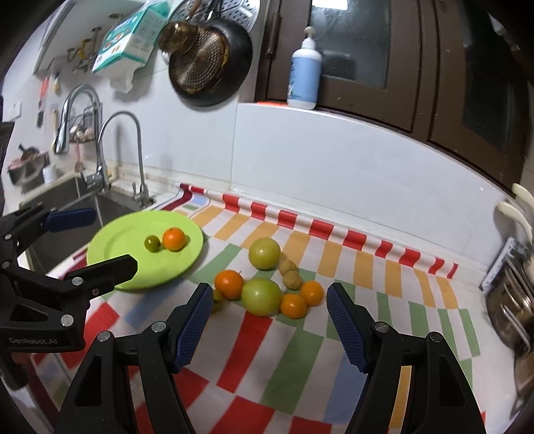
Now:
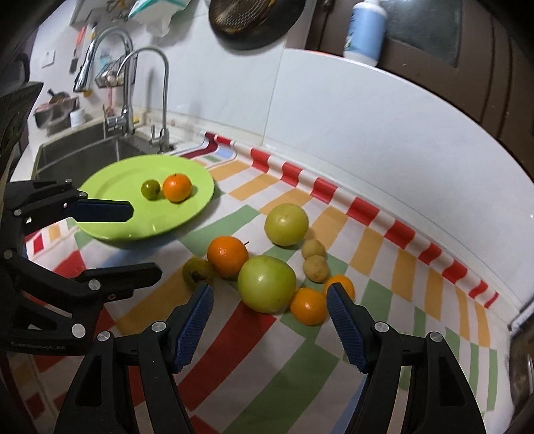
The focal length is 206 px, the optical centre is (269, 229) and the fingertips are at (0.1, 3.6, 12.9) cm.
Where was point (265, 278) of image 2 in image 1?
[260, 292]
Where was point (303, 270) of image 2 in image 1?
[283, 283]
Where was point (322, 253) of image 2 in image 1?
[294, 269]
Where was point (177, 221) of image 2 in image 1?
[182, 267]
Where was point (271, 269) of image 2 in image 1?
[263, 285]
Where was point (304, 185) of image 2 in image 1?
[271, 218]
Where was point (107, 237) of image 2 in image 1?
[128, 288]
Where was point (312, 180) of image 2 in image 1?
[276, 213]
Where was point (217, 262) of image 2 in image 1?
[224, 289]
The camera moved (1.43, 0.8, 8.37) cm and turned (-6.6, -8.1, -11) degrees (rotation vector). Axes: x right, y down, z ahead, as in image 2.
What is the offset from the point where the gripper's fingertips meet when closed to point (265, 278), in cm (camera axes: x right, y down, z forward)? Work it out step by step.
Same point in image 1: (260, 292)
Lens distortion: too large to triangulate
Depth: about 15.5 cm
Right of the camera = (x - centre x) * depth / focal length = (265 - 269) * 15.5 / 206 = -0.3 cm
Down from the camera = (y - centre y) * depth / focal length = (278 - 229) * 15.5 / 206 = 3.7 cm
Offset = (right, down, depth) - fingertips = (-0.3, 3.7, 15.5) - (0.1, 3.6, 12.9) = (-0.4, 0.1, 2.6) cm
Would closing now pinch that exact spot? no
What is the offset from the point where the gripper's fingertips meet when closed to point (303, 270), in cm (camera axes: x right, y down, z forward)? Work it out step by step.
Same point in image 1: (283, 283)
Lens distortion: small
Corrected for the turn = (283, 283) rotated by (6.6, 8.1, 11) degrees = (304, 263)
Parallax in y = 263 - 270 = -7 px, too small to triangulate
Depth: about 21.2 cm
Right of the camera = (x - centre x) * depth / focal length = (303 - 269) * 21.2 / 206 = 3.5 cm
Down from the camera = (y - centre y) * depth / focal length = (270 - 229) * 21.2 / 206 = 4.2 cm
Offset = (right, down, depth) - fingertips = (3.5, 4.2, 21.2) - (0.1, 3.6, 12.9) = (3.4, 0.6, 8.3) cm
Would closing now pinch that exact spot? no
